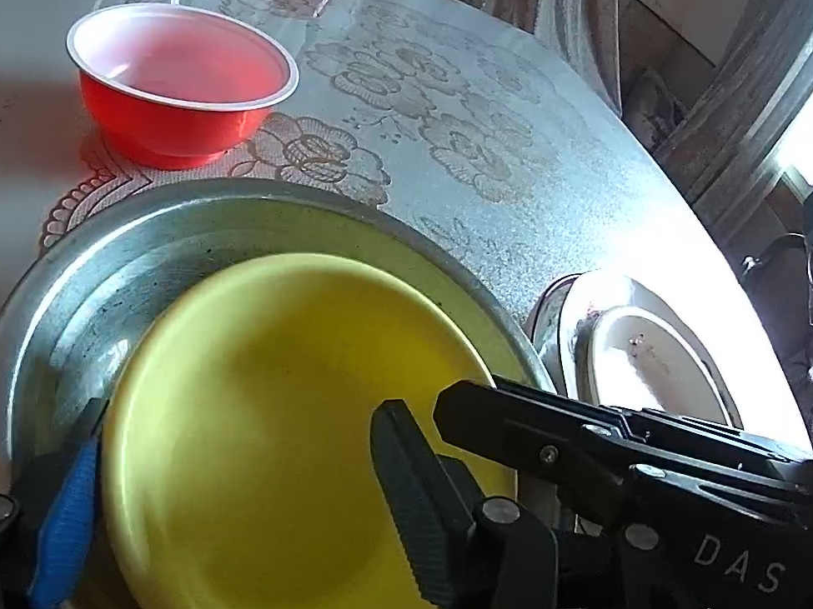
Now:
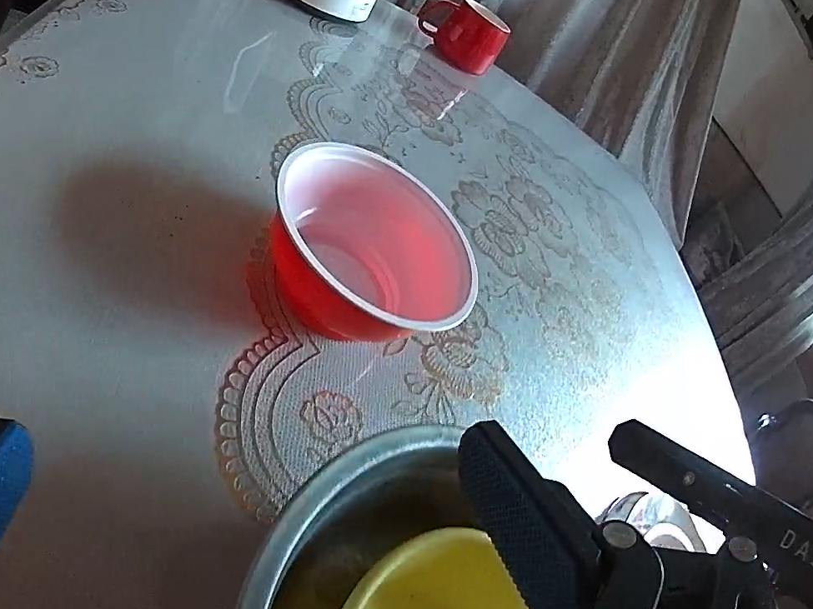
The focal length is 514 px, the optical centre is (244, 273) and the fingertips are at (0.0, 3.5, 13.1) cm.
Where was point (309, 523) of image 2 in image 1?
[82, 263]
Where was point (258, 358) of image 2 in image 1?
[83, 195]
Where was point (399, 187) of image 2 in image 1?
[206, 24]
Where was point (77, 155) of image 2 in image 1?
out of view
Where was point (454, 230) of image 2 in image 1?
[269, 44]
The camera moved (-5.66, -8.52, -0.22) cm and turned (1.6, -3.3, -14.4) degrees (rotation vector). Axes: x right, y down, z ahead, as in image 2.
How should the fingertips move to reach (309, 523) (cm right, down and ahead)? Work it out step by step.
Match in image 1: (82, 263)
Lens distortion: too large to triangulate
Estimated depth ≈ 14.4 cm
Right of the camera ≈ 2.0 cm
Down from the camera ≈ 7.7 cm
Offset = (right, down, depth) - fingertips = (2.0, 7.7, 14.4) - (0.0, 3.5, 13.1) = (2.0, 4.2, 1.3) cm
Is that point where the fingertips would close? no
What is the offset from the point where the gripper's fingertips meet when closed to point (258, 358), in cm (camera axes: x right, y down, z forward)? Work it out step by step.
Match in image 1: (83, 195)
Lens distortion: small
Without the rotation = (83, 195) rotated by (-1.6, 3.3, 14.4) degrees = (137, 177)
Parallax in y = 177 - 358 = -181 px
Pixels from centre = 177 - 273 = -96 px
Depth = (focal length × move down - pixels from centre × move ahead) / parallax = (514 × (-8.52) - (-96) × (-0.22)) / (-181) = (-4379.28 - 21.12) / (-181) = -4400.4 / (-181) = 24.3 cm
Right of the camera = (x - centre x) × depth / focal length = (258 - 244) × 24.3 / 514 = 0.7 cm
Down from the camera = (y - centre y) × depth / focal length = (358 - 273) × 24.3 / 514 = 4.0 cm
Offset = (right, down, depth) - fingertips = (0.7, 4.0, 24.3) - (0.0, 3.5, 13.1) = (0.7, 0.5, 11.2) cm
Is that point where the fingertips would close? no
